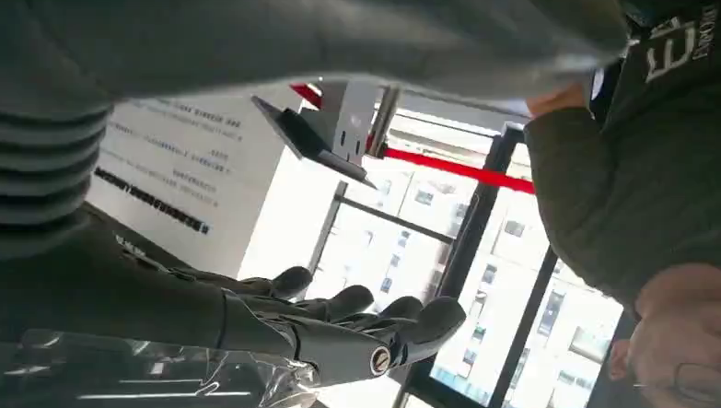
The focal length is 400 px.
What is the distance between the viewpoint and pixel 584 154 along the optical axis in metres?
0.630

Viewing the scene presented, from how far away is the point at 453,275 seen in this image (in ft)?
10.766

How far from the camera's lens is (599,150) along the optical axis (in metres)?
0.630

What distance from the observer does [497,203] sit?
3244 millimetres

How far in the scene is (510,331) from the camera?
302.7 centimetres
